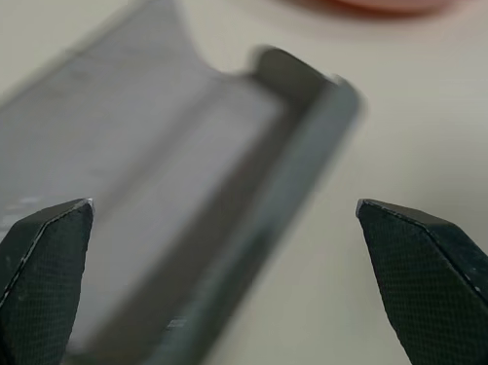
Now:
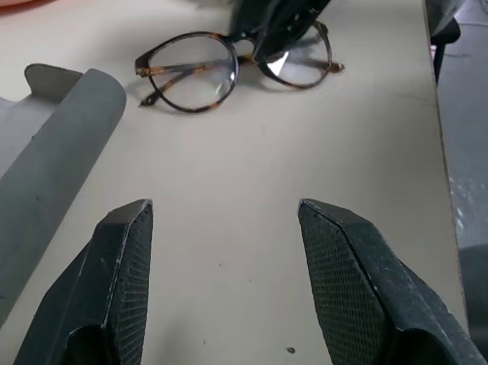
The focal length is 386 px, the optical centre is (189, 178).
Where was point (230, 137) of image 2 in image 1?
out of view
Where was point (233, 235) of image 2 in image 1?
out of view
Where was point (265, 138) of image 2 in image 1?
out of view
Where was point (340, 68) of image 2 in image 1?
out of view
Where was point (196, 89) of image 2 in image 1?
out of view
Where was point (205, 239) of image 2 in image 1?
out of view
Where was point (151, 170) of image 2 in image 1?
out of view
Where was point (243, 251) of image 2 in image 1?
out of view
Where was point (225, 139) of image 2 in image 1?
out of view
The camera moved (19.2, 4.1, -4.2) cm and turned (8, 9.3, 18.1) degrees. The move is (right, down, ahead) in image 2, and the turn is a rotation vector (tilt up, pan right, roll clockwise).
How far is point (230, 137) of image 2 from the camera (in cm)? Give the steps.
Match in image 1: out of view, so can't triangulate
Depth ≈ 20.5 cm
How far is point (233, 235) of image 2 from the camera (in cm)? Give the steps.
Match in image 1: out of view, so can't triangulate
Depth ≈ 16.4 cm
